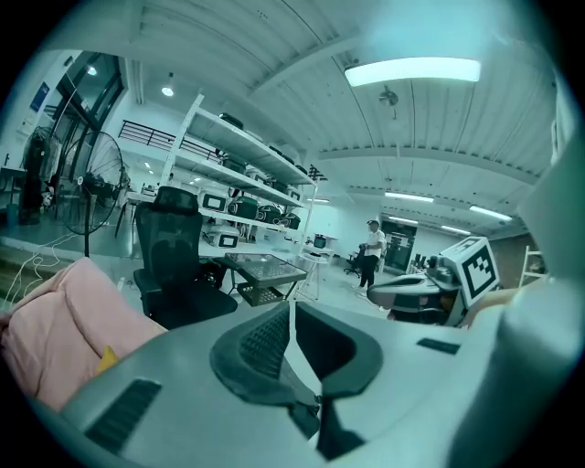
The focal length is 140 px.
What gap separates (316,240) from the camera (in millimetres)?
3087

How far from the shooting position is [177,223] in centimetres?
83.2

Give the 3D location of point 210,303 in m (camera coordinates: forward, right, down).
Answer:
(0.788, -0.544, 0.468)

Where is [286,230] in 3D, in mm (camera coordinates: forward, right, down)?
(1971, -83, -45)

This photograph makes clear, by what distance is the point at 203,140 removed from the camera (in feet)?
4.379

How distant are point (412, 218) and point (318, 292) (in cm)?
499.5

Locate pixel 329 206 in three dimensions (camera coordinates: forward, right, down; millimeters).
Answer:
(5321, 1470, -1103)

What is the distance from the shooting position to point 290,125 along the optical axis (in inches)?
82.73

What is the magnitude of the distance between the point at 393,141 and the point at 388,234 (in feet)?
15.510

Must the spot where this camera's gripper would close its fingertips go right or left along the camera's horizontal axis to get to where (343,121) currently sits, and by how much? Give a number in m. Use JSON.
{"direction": "right", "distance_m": 0.806}

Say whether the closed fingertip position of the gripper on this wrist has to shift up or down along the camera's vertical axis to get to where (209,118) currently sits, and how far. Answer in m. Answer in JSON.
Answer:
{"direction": "up", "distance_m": 1.090}

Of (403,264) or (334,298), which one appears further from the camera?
(403,264)

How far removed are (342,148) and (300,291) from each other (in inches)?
118.08

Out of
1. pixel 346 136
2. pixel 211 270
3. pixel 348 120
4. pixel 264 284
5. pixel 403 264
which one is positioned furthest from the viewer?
pixel 403 264

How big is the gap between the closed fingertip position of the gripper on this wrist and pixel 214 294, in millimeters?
1053

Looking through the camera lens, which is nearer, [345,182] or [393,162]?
[393,162]

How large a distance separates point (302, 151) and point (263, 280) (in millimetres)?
2664

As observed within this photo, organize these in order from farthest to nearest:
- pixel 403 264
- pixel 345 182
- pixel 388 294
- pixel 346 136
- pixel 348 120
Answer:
pixel 403 264 → pixel 345 182 → pixel 346 136 → pixel 348 120 → pixel 388 294

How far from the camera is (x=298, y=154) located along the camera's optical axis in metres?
2.658

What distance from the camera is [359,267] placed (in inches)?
171.73

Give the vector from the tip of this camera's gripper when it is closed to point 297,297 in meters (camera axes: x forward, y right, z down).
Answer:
(2.117, 0.079, 1.029)

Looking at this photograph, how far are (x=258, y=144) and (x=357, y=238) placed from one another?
462.7 centimetres

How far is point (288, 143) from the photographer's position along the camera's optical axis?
2.495 meters

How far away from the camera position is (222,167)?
112.2 centimetres

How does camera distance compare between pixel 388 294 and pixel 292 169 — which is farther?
pixel 292 169

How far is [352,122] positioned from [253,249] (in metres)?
2.468

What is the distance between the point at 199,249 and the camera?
4.026ft
